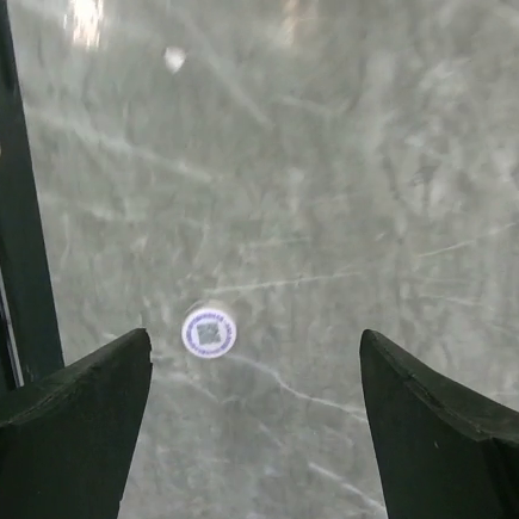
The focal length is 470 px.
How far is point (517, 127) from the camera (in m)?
0.249
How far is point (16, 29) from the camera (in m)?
0.210
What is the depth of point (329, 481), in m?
0.303
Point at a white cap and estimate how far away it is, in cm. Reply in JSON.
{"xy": [210, 331], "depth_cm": 25.0}
